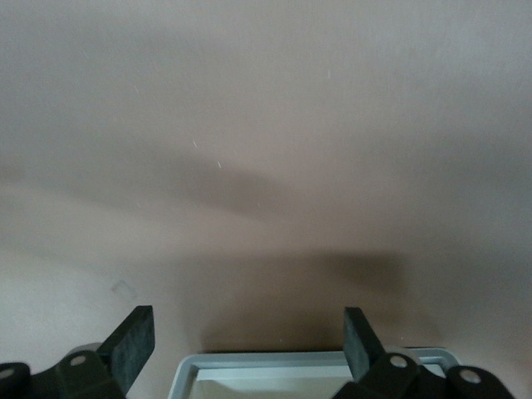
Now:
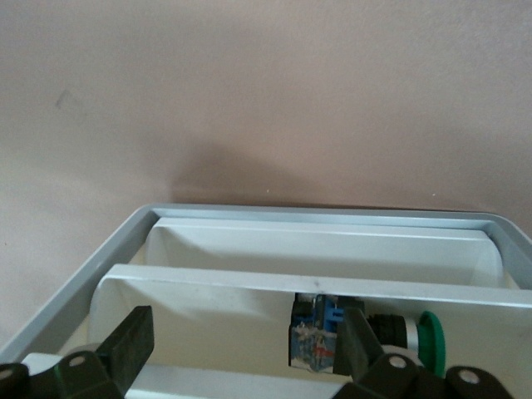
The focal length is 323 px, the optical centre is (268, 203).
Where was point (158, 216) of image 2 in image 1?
[197, 368]
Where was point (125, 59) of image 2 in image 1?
[172, 264]
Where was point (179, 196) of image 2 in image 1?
[211, 346]
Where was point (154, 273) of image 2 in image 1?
out of view
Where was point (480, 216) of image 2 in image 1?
[434, 352]
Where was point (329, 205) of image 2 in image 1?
[327, 347]
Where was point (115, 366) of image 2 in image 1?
on the gripper
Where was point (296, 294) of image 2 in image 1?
out of view
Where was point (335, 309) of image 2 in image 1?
out of view
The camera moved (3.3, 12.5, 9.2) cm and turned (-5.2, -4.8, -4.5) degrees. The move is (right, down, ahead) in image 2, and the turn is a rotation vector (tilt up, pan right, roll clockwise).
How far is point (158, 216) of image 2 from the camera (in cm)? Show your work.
Same point in image 1: (197, 368)
Lens distortion: small
With the camera's turn undone = (197, 368) rotated by (5.2, 4.8, 4.5) degrees = (216, 326)
Shift in y = 326 - 216 = 110 px
Pixels from centre = 326 - 203 = 123 px
Depth = (focal length · move down - pixels from centre · move ahead) / shift = (323 · 12.5 - 123 · 9.2) / 110 = (4037.5 - 1131.6) / 110 = 2905.9 / 110 = 26.4 cm
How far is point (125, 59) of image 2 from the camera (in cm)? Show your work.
Same point in image 1: (172, 264)
Lens distortion: small
With the camera's turn undone = (172, 264) rotated by (5.2, 4.8, 4.5) degrees = (199, 227)
Shift in y = 227 - 59 = 168 px
Pixels from centre = 227 - 203 = 24 px
Depth = (focal length · move down - pixels from centre · move ahead) / shift = (323 · 12.5 - 24 · 9.2) / 168 = (4037.5 - 220.8) / 168 = 3816.7 / 168 = 22.7 cm
